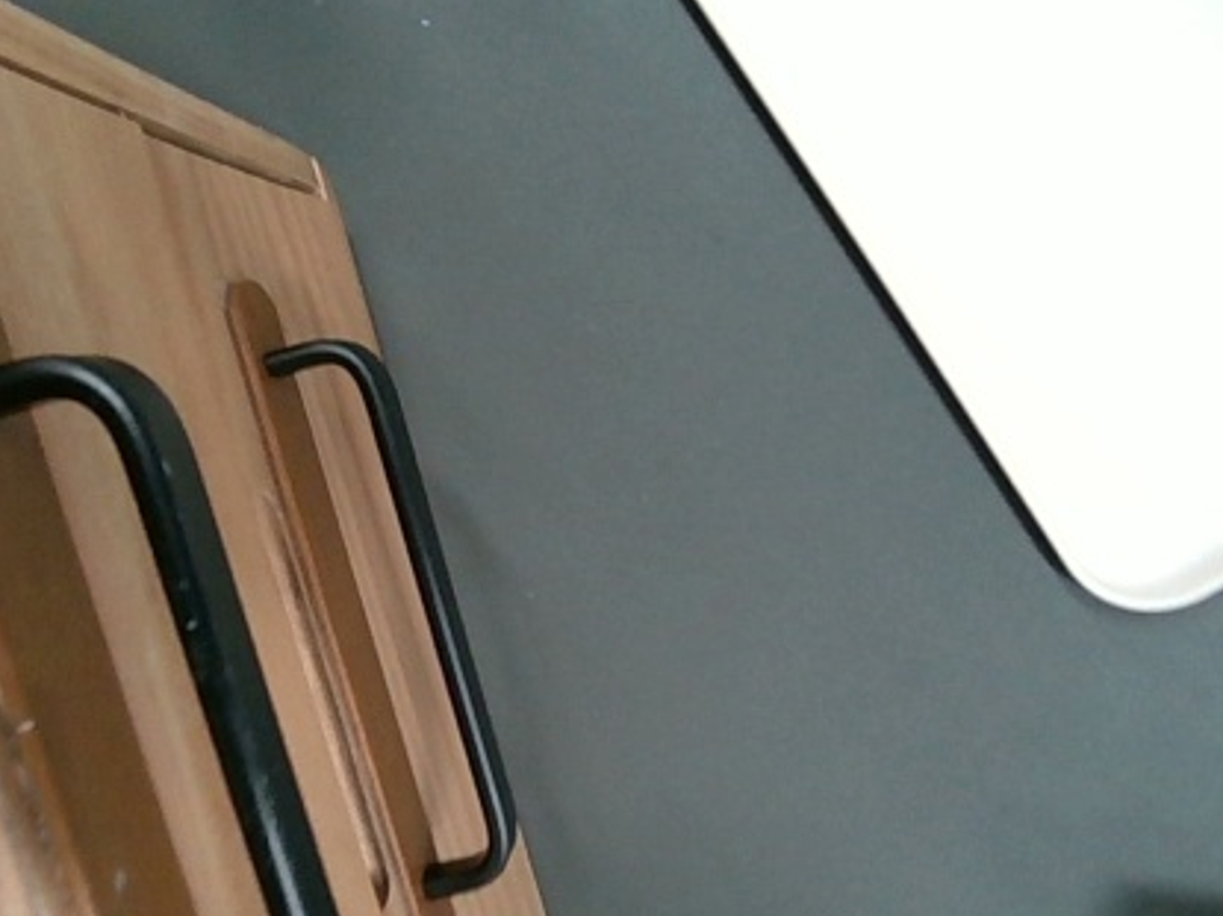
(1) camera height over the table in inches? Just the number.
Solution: 17.5
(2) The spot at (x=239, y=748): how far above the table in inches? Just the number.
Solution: 10.8
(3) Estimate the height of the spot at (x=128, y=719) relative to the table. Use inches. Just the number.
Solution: 10.5
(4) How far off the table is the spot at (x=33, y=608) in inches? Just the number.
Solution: 11.1
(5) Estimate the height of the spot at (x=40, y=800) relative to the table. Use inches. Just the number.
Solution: 11.7
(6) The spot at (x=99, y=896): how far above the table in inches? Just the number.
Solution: 11.6
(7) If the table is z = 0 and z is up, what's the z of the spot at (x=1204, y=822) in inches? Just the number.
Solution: 0.0
